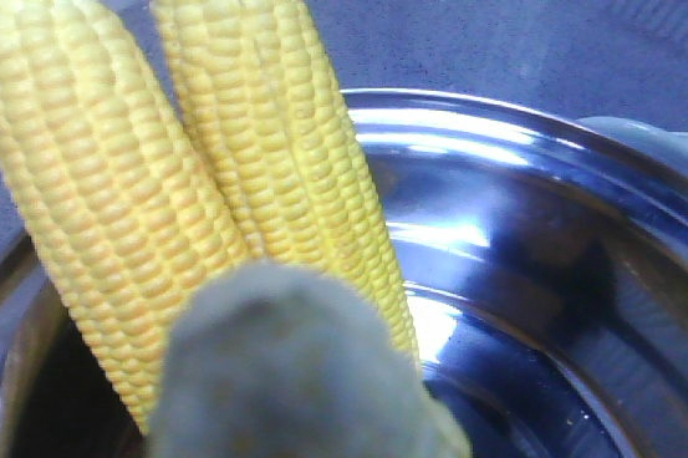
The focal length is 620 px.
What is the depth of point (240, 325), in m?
0.065
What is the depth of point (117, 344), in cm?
15.1
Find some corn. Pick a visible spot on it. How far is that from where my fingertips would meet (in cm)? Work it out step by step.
Where the fingertips would meet: at (316, 426), depth ≈ 12.0 cm
Corn: at (131, 224), depth ≈ 14.3 cm
Forward = object depth - fingertip depth = 14.3 - 12.0 = 2.3 cm
Right of the fingertips ≈ -4.3 cm
Down from the fingertips ≈ -4.1 cm
Straight-line distance = sqrt(forward^2 + right^2 + down^2) = sqrt(2.3^2 + (-4.3)^2 + (-4.1)^2) = 6.4 cm
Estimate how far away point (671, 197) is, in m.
0.193
